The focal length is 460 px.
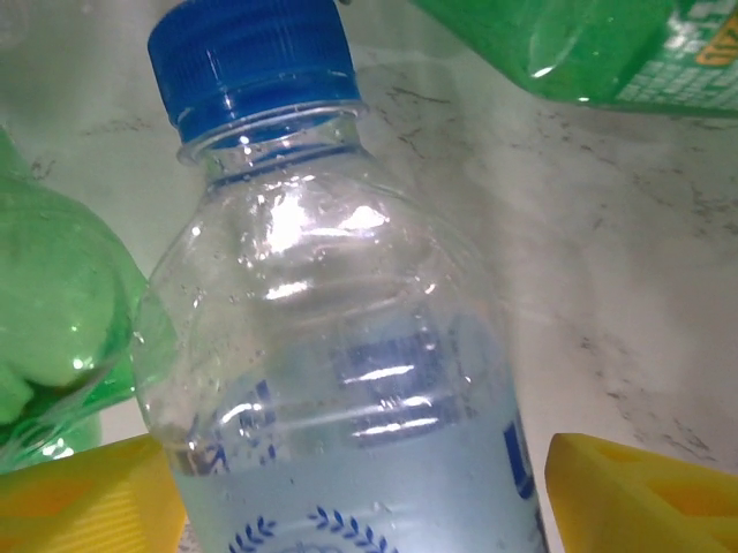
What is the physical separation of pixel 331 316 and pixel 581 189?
0.07 metres

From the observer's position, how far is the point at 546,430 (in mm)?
116

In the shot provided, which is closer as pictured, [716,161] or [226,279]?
[226,279]

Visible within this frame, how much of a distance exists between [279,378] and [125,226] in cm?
7.4

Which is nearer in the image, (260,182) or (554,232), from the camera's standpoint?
(260,182)

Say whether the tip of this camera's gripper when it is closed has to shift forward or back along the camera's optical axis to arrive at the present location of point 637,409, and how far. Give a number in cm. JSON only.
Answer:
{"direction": "forward", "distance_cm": 2.0}

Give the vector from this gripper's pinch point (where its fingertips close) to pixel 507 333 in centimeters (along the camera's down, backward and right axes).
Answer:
(-2.3, -1.9, 3.4)

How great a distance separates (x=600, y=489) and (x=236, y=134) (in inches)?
3.28

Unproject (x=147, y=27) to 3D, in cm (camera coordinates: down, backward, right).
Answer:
(-5.9, -10.5, -5.2)

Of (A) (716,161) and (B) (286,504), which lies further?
(A) (716,161)

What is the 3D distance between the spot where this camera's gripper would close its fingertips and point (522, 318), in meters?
0.05

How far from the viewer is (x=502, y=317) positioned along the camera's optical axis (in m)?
0.11

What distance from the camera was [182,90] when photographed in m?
0.07

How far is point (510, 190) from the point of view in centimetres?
10.5

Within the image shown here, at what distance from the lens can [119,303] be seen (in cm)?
8.4

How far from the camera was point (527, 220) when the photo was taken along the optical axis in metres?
0.11

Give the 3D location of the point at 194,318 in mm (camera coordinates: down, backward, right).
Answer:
(6, -72, -28)

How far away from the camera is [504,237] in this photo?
4.23 inches

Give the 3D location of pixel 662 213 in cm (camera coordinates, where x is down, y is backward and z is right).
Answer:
(-1.5, -10.4, 6.8)

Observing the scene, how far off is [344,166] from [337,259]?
0.02 metres

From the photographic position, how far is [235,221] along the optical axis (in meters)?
0.08

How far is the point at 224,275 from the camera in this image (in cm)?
7.3

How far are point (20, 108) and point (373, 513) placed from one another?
0.407 feet

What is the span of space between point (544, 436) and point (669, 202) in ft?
0.21

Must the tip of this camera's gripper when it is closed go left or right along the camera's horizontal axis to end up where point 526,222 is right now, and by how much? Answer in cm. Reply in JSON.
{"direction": "right", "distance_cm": 3.6}
